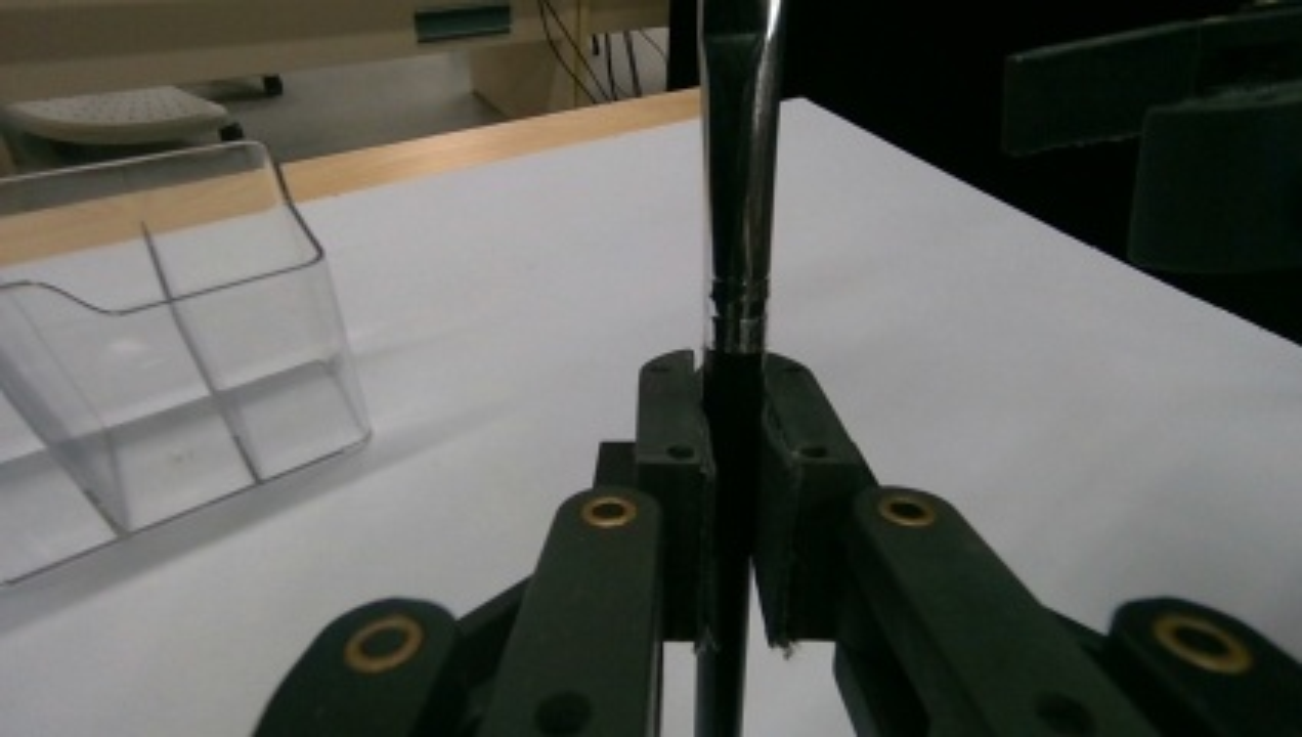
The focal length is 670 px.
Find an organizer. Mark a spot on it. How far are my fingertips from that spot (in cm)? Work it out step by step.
Where the fingertips would meet: at (709, 411), depth ≈ 11.4 cm
Organizer: at (179, 376), depth ≈ 19.9 cm
Ahead = object depth − fingertip depth = 19.9 − 11.4 = 8.5 cm
Right of the fingertips ≈ -15.2 cm
Down from the fingertips ≈ -0.5 cm
Straight-line distance = √(ahead² + right² + down²) = √(8.5² + (-15.2)² + (-0.5)²) = 17.4 cm
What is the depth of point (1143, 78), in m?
0.16
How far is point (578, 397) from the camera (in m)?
0.29
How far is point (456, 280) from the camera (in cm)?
34.6
